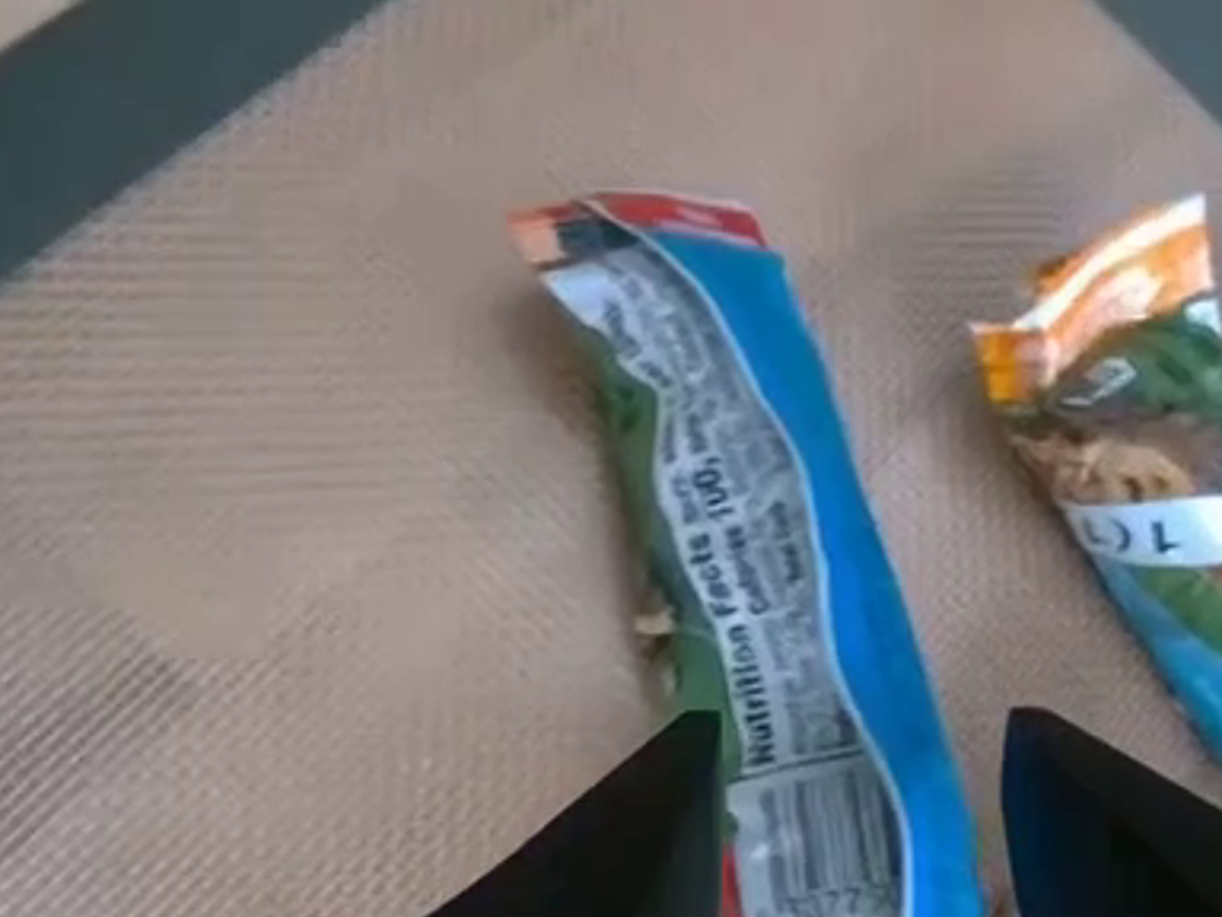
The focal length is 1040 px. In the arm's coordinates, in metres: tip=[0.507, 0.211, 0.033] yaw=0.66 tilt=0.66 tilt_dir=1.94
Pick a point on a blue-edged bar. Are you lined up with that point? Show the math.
Blue-edged bar: at (765, 698)
Spot straight below the gripper: (853, 752)
Error right in the picture ~ -0.008 m
Error up in the picture ~ 0.008 m
Picture right, in the arm's axes = (cos(yaw), sin(yaw)) = (cos(0.66), sin(0.66)) = (0.790, 0.613)
Picture up, in the arm's axes = (-sin(yaw), cos(yaw)) = (-0.613, 0.790)
Move = error right * picture right + error up * picture up = -0.008 * (0.790, 0.613) + 0.008 * (-0.613, 0.790) = (-0.011, 0.001) m
Goal = tip + move = (0.507, 0.211) + (-0.011, 0.001) = (0.496, 0.212) m
Length of the move = sqrt((-0.011)**2 + 0.001**2) = 0.011 m
Lined up (within 0.02 m)? 0.011 < 0.02, so yes
